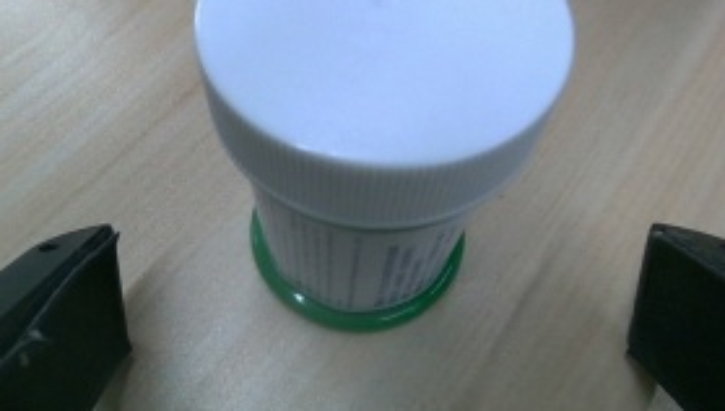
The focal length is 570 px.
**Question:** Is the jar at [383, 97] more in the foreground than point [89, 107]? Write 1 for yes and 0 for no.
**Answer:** 1

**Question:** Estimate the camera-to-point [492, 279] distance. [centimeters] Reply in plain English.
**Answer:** About 10.8 centimetres from the camera.

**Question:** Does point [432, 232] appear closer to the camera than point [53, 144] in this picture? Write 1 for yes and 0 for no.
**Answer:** 1

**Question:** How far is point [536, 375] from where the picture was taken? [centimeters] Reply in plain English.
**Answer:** It's about 10.0 centimetres away.

